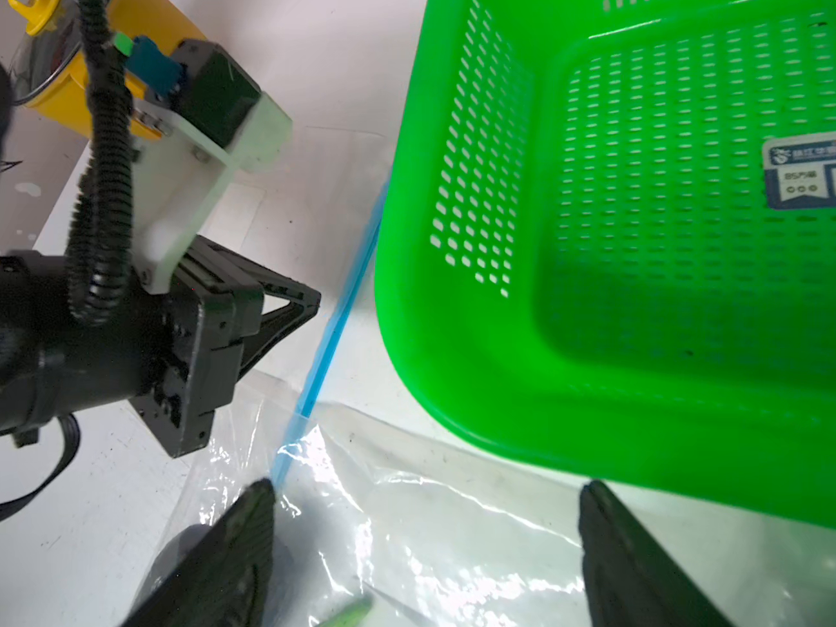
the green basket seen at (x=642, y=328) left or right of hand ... right
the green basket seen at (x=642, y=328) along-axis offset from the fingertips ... 11.0 cm
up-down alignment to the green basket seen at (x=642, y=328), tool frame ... 3.5 cm down
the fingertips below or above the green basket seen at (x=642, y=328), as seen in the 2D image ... below
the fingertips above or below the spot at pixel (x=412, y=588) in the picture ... above
